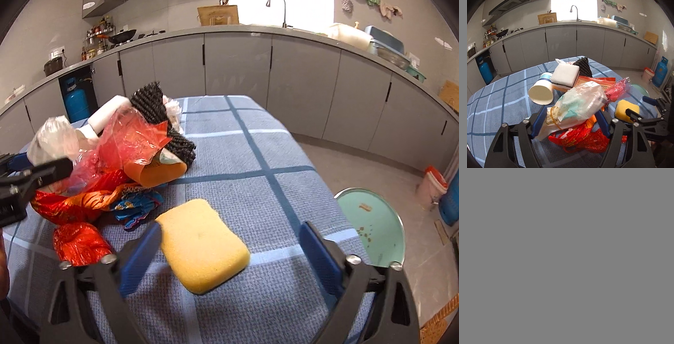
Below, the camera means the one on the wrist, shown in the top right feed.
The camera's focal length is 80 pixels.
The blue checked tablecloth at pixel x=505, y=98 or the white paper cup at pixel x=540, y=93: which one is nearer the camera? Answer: The white paper cup.
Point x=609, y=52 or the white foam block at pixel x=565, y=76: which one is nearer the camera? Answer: The white foam block at pixel x=565, y=76.
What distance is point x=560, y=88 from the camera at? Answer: Around 18.4 cm.
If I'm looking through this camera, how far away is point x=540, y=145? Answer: Around 12.5 cm.
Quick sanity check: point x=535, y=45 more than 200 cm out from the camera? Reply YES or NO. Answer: NO.
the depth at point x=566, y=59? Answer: Around 43.8 cm.
